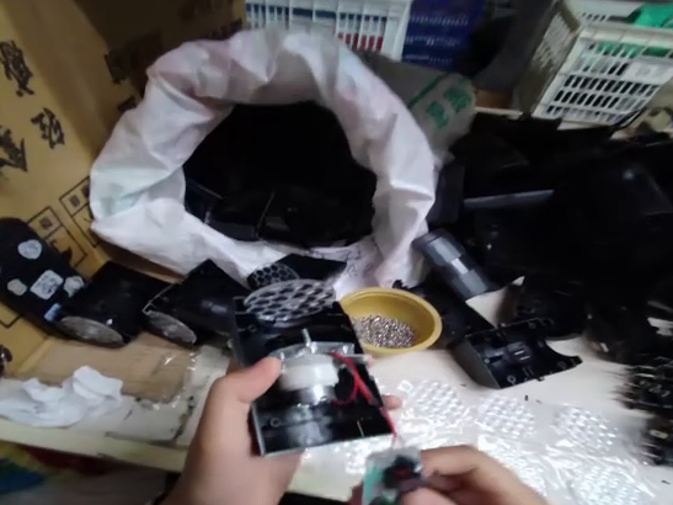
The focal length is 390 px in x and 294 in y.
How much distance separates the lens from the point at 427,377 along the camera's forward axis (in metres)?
0.383

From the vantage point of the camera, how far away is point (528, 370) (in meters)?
0.397

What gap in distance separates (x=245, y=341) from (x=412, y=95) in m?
0.535

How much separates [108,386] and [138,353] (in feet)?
0.184

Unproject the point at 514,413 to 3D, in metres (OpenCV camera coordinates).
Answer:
(0.175, 0.207, 0.357)

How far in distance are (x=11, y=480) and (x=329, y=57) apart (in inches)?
42.43

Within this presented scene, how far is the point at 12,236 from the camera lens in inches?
12.18

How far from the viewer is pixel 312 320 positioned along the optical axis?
9.28 inches

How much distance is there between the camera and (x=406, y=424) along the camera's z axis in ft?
1.086

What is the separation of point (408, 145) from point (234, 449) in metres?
0.357

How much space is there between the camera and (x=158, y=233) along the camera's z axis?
0.410 m

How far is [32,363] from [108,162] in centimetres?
27.2

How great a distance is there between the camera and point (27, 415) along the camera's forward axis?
0.274 m

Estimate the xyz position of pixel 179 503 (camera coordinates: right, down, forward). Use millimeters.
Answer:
(-73, 155, 146)

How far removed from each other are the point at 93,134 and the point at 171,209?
0.403ft

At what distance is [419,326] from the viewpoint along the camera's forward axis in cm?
41.0

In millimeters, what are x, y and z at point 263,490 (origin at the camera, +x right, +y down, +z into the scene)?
(-36, 159, 164)

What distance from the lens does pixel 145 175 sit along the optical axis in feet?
1.355
